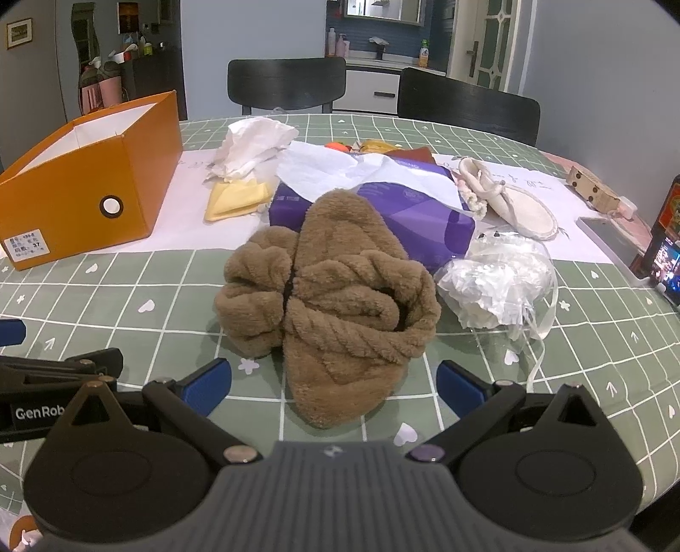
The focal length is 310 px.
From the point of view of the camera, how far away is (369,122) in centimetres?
62.2

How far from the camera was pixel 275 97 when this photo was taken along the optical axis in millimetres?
967

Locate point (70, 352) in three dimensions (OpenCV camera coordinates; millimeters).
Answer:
(-224, 55, 197)

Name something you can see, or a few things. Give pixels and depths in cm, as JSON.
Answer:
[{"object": "worktop", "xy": [148, 322], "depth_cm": 22.8}, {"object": "brown slippers", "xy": [335, 293], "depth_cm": 18.4}, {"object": "purple box", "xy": [407, 212], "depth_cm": 21.6}]

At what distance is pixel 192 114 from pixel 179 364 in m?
2.192

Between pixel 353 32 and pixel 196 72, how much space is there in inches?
46.25

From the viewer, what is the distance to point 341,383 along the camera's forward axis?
7.14 inches

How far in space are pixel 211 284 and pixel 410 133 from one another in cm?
52.2

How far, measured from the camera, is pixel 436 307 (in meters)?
0.184

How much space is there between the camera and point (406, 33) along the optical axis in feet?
5.836

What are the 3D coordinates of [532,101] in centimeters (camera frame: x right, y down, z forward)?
(55.2, -52.1, 64.6)

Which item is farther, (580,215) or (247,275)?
(580,215)

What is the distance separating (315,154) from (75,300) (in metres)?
0.268

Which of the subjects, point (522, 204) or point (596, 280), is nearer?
point (596, 280)

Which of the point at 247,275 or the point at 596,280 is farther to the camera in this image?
the point at 596,280

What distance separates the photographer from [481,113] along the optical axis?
2.200 ft

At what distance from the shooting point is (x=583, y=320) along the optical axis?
0.242 m

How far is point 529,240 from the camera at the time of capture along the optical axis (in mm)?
233
